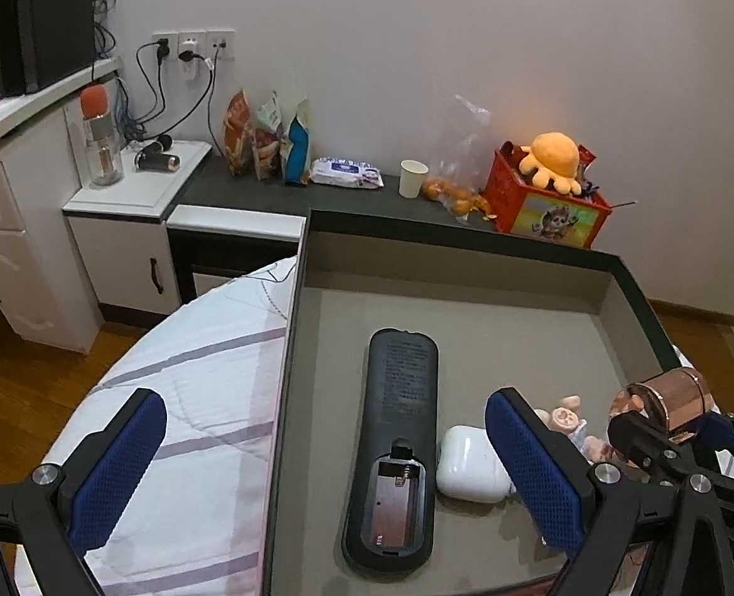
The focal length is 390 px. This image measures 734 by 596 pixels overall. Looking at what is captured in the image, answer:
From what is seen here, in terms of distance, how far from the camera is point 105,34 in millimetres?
732

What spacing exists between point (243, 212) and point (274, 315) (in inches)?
26.73

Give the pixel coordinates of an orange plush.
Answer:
[552, 181]

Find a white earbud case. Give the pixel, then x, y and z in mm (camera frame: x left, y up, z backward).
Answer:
(470, 467), at (-56, -89, -186)

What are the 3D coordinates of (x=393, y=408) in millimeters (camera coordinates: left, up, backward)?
(-16, -62, -211)

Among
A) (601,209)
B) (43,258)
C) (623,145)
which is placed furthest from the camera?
(623,145)

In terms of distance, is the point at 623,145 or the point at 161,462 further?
the point at 623,145

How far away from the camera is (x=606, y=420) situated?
9.54 inches

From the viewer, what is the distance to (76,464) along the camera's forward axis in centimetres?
6.2

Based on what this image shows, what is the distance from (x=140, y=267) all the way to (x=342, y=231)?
82.6 cm

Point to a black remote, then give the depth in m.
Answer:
(395, 445), 0.193 m

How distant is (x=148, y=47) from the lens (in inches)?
30.90

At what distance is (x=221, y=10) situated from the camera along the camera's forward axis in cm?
75.2

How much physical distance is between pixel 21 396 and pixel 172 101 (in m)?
1.000

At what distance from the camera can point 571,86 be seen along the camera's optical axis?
0.887 metres

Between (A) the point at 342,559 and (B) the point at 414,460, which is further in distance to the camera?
(B) the point at 414,460

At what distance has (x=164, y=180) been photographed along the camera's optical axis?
2.770 feet

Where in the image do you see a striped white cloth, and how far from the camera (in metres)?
[181,432], 0.188 metres

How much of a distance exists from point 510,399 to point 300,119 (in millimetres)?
951

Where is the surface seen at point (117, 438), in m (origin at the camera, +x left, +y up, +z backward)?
(0.059, -0.035, -0.074)

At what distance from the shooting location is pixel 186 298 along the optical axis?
978mm
